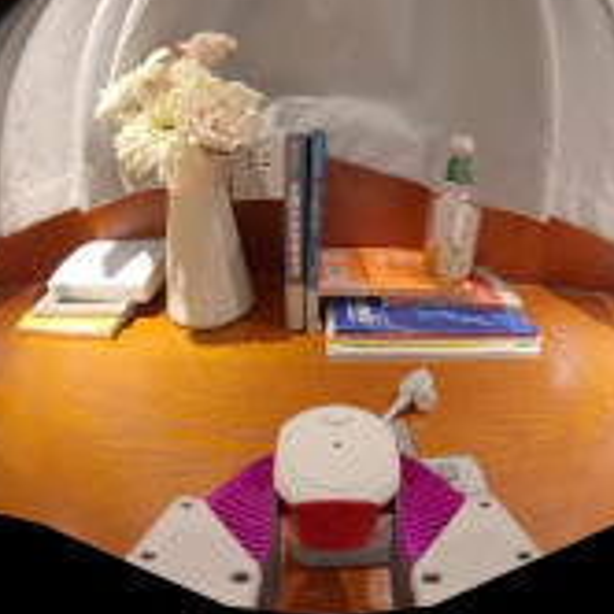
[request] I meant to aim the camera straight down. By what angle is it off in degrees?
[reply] Around 60°.
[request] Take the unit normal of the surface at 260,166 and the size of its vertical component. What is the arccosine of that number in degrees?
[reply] Around 85°.
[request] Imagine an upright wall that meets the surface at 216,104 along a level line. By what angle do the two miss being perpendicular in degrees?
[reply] Around 57°.
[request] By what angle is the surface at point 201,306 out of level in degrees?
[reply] Around 77°.
